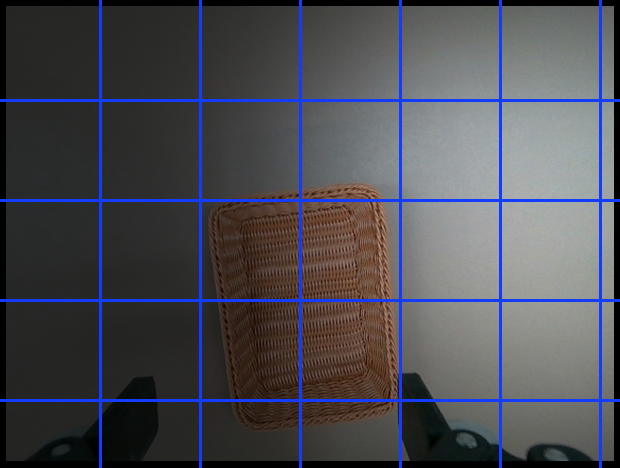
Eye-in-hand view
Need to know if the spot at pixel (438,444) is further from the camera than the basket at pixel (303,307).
No
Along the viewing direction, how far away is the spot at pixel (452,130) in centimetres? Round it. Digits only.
62
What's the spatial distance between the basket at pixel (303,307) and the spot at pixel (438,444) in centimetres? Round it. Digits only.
53
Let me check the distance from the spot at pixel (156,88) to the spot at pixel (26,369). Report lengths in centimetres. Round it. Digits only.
48
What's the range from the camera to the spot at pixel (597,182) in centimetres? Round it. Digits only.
63
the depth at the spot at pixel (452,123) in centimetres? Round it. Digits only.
62
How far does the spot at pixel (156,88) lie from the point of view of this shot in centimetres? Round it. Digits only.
60
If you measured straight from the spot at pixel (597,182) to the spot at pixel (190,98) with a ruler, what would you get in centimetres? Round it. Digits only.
63
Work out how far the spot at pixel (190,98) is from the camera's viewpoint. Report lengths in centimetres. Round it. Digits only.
60
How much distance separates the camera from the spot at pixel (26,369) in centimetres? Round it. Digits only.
63
